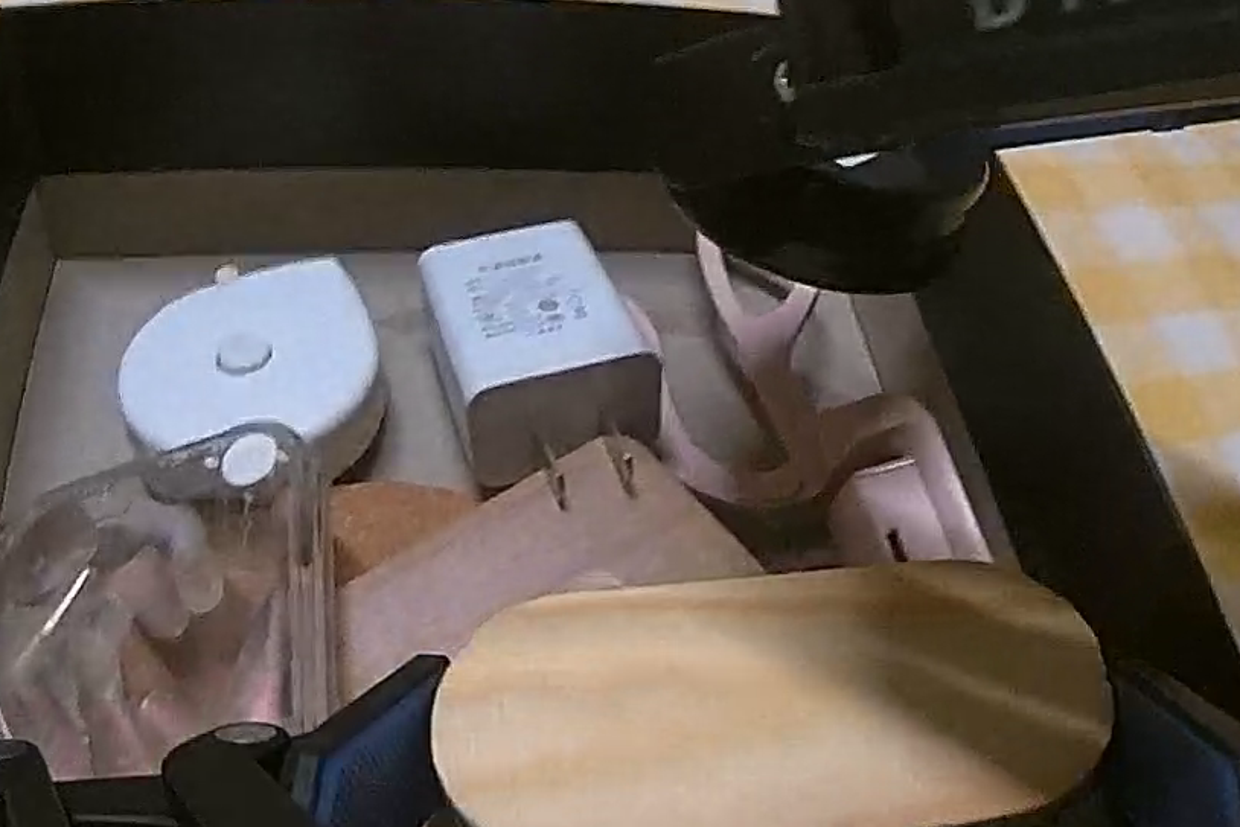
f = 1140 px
If the only one of the wooden block located at [701, 722] and the white charger plug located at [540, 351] left unmoved is the one nearest the lens, is the white charger plug left unmoved?

no

Ranked by vertical place in the image, with rank 1 nearest the top edge, which of the white charger plug or the wooden block located at [701, 722] has the higher-numbered rank?

the wooden block

